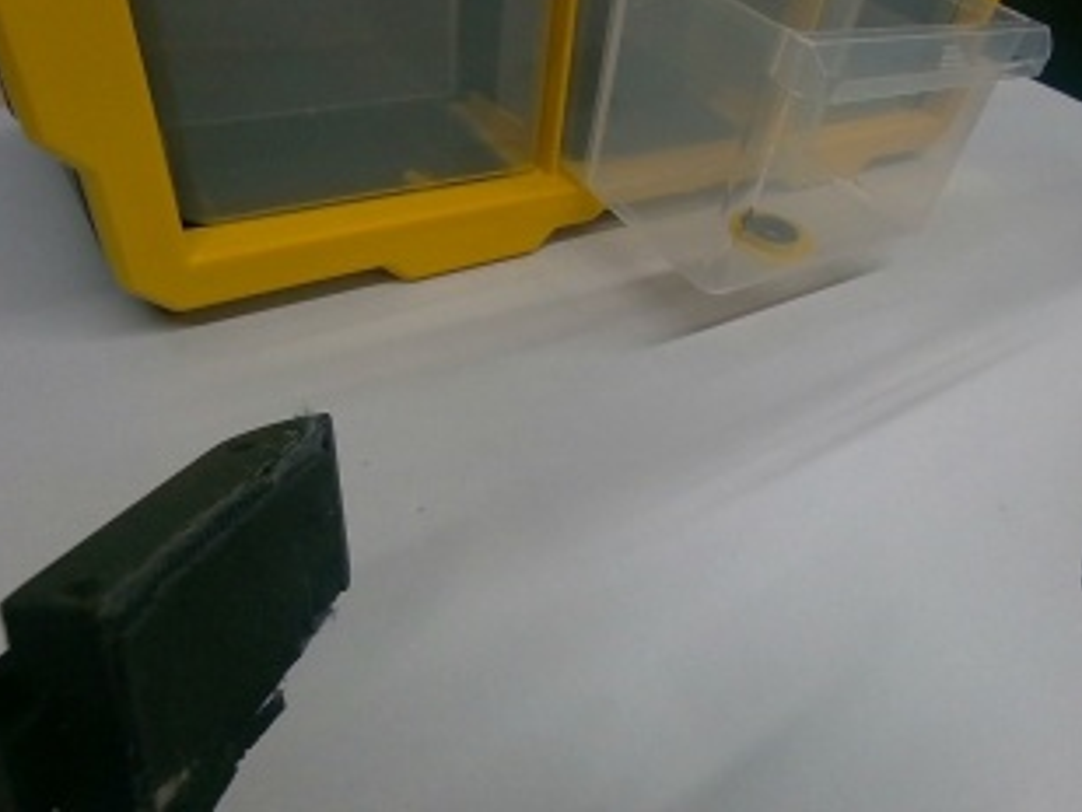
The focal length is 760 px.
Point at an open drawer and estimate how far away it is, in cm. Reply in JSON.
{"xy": [782, 131], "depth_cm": 20.5}
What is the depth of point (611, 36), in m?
0.231
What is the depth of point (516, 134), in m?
0.257
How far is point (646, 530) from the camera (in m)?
0.195
